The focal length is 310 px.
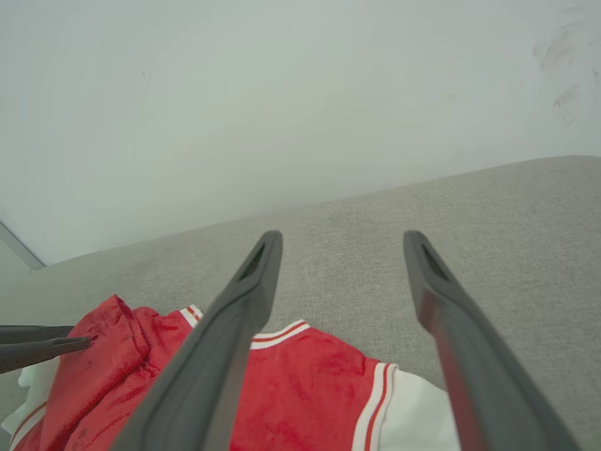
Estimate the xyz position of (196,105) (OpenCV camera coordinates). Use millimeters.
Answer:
(-209, -242, 639)

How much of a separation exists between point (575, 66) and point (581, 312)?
0.517 meters

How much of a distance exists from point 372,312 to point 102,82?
2.299ft

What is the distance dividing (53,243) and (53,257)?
65mm

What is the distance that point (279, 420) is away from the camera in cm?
21.4

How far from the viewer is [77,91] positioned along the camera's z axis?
66.8cm

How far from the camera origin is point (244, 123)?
0.640 metres

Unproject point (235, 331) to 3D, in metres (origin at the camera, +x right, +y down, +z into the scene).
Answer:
(-0.015, 0.024, 0.073)

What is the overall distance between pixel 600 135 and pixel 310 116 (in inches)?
22.77

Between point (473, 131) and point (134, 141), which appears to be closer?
point (473, 131)

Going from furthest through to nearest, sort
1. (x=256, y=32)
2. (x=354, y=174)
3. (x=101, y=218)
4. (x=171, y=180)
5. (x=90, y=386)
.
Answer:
1. (x=101, y=218)
2. (x=171, y=180)
3. (x=354, y=174)
4. (x=256, y=32)
5. (x=90, y=386)

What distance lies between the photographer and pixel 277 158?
669 mm

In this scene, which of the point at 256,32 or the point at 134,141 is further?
the point at 134,141

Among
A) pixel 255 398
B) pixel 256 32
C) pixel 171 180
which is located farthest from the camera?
pixel 171 180

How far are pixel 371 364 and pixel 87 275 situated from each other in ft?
1.663

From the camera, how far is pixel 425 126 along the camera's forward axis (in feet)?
1.885

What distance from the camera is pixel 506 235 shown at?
29.3 centimetres

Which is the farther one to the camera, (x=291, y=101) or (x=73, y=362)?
(x=291, y=101)

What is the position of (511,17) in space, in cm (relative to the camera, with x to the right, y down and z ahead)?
(35.0, -35.0, 45.4)

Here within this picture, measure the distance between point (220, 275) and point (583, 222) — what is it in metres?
0.414

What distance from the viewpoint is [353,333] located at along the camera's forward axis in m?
0.260

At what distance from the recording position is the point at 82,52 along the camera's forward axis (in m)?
0.620

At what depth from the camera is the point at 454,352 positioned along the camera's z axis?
0.217ft
